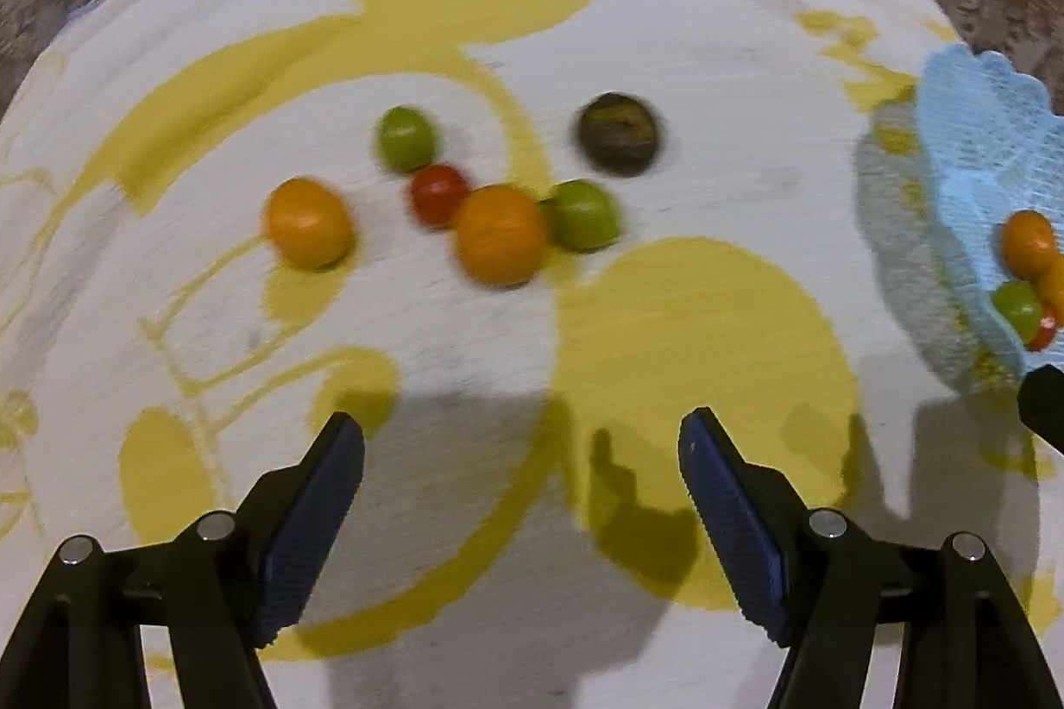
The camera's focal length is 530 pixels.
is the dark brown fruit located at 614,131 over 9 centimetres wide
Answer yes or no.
no
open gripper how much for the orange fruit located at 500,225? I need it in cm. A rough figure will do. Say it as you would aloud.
three centimetres
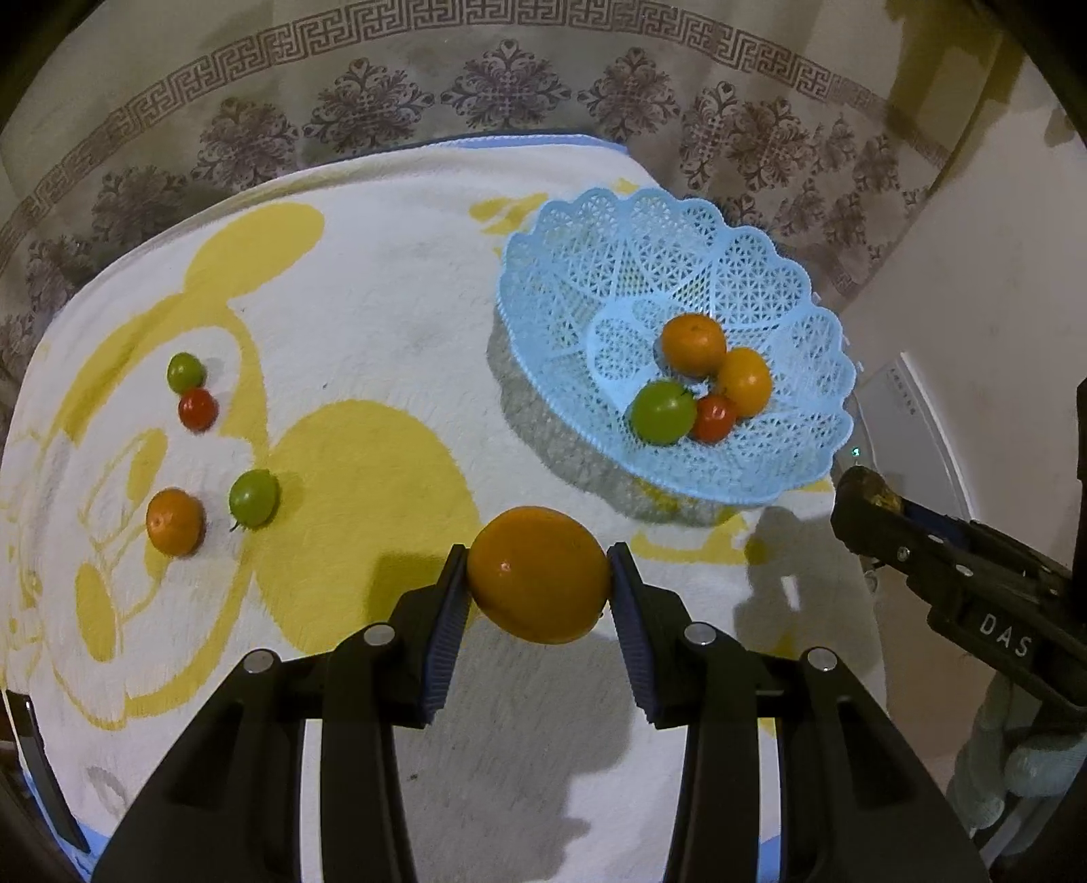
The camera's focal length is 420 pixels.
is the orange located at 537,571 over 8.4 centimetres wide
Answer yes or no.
no
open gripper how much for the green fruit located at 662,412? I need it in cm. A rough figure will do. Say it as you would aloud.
three centimetres
